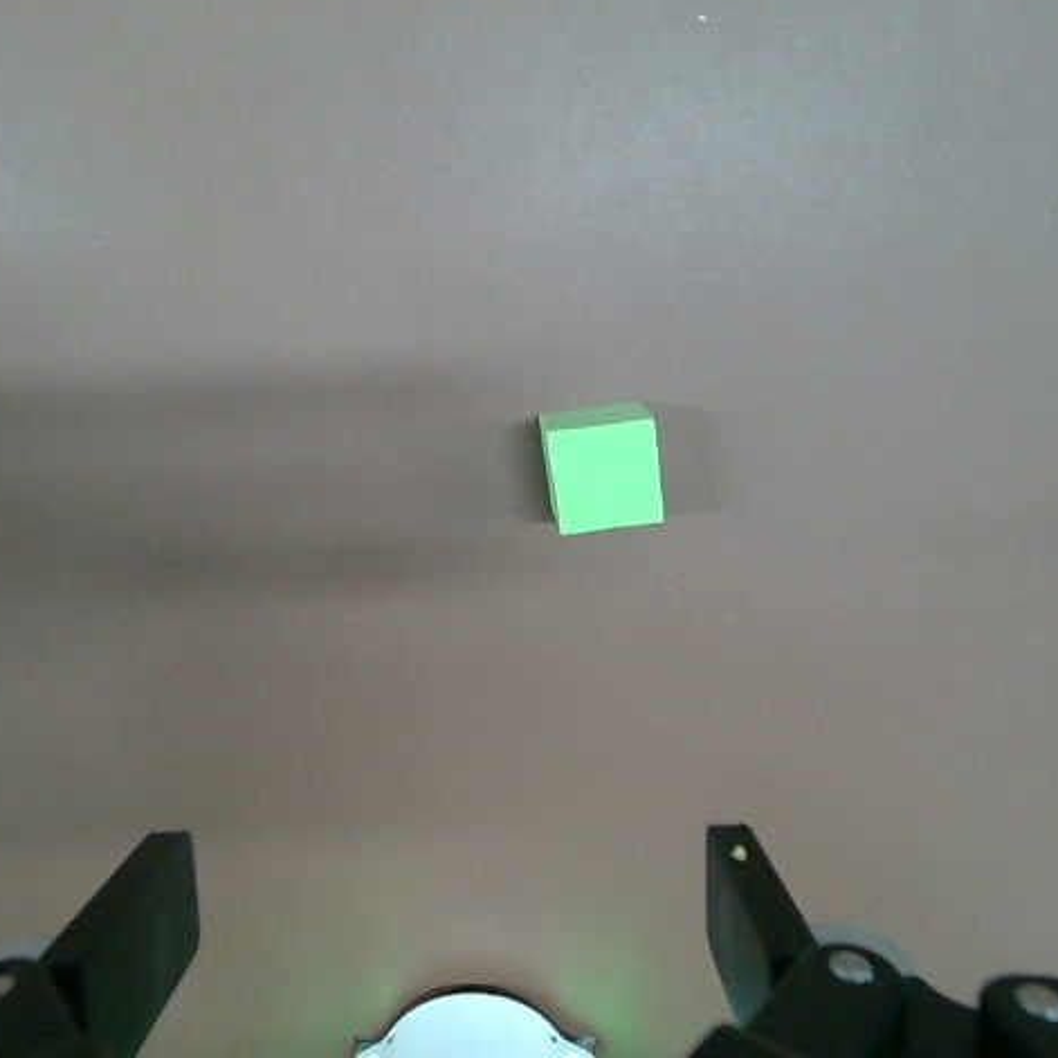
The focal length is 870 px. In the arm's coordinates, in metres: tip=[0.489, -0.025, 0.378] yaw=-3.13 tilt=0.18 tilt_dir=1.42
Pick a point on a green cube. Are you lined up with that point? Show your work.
Green cube: at (603, 450)
Spot straight below the gripper: (504, 437)
Offset right in the image ≈ 0.055 m
Offset up in the image ≈ 0.003 m
Image right, in the arm's axes = (cos(yaw), sin(yaw)) = (cos(-3.13), sin(-3.13)) = (-1.000, -0.012)
Image up, in the arm's axes = (-sin(yaw), cos(yaw)) = (0.012, -1.000)
Move = offset right × image right + offset up × image up = 0.055 × (-1.000, -0.012) + 0.003 × (0.012, -1.000) = (-0.055, -0.004) m
Target = tip + move = (0.489, -0.025) + (-0.055, -0.004) = (0.434, -0.029) m
Length of the move = √((-0.055)² + (-0.004)²) = 0.055 m
Lined up (within 0.02 m)? 0.055 ≥ 0.02, so no
